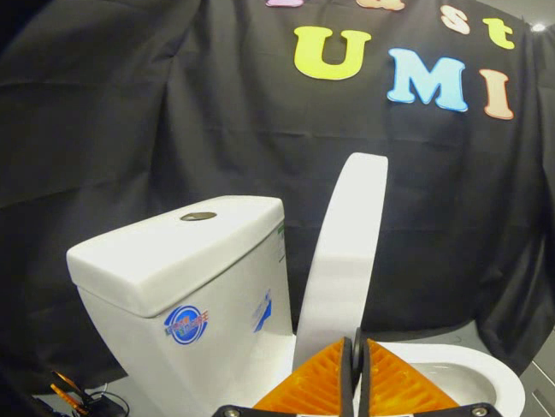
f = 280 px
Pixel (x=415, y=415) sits 5.6 cm from the camera.
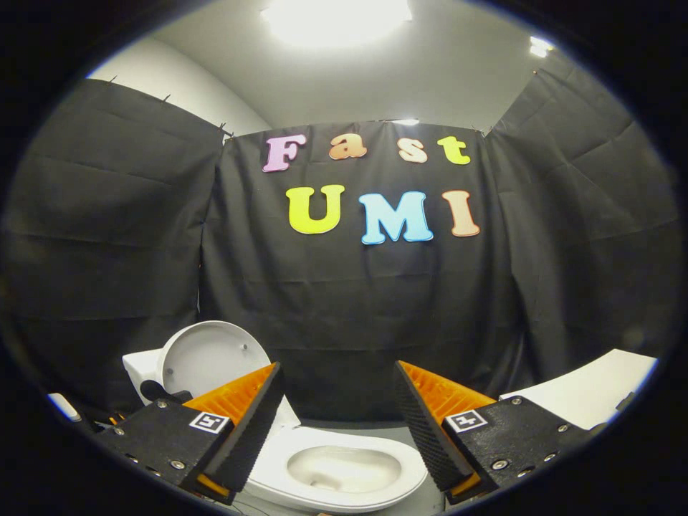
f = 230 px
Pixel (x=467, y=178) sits 115.1 cm from the camera.
